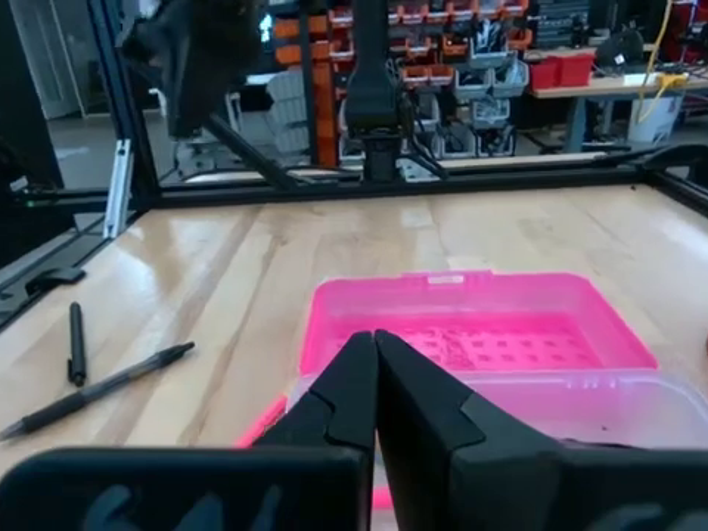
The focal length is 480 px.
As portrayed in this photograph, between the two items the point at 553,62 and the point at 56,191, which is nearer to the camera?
the point at 56,191

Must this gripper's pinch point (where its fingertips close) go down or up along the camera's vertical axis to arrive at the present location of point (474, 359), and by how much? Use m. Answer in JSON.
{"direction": "down", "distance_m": 0.047}

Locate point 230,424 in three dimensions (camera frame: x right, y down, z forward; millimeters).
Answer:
(-79, 101, 300)

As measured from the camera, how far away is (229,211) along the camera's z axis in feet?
2.201

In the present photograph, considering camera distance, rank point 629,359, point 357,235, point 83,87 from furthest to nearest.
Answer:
point 83,87 > point 357,235 > point 629,359

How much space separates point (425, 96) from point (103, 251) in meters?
1.816

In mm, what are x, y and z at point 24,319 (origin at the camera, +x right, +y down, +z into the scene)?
(-310, 51, 430)

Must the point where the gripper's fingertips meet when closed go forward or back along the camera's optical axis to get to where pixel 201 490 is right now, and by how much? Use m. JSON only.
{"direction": "back", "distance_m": 0.074}

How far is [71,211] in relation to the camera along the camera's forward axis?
0.715m

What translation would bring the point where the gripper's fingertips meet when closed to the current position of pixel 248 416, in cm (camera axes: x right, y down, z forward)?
(-7.2, 7.9, 19.6)

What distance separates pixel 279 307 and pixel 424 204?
301mm

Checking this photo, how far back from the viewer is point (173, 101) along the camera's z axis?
286 mm

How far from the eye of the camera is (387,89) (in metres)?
0.629

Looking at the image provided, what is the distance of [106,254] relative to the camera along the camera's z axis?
55.8 centimetres

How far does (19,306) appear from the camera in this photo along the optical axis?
0.453m

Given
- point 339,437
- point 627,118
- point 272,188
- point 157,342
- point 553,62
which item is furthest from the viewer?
point 627,118

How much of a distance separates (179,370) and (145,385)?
0.026 meters

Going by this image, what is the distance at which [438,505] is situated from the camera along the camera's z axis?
63 mm

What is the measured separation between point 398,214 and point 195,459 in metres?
0.592

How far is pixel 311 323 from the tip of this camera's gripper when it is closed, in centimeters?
26.7

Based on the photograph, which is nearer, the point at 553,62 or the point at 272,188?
the point at 272,188

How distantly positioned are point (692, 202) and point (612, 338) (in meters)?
0.341

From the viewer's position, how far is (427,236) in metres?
0.553

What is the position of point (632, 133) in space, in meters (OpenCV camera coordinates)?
(1.841, -0.877, 3.279)

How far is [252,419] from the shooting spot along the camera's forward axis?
0.302 metres

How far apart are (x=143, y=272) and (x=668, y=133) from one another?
12.065ft

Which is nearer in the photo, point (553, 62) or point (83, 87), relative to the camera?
point (553, 62)
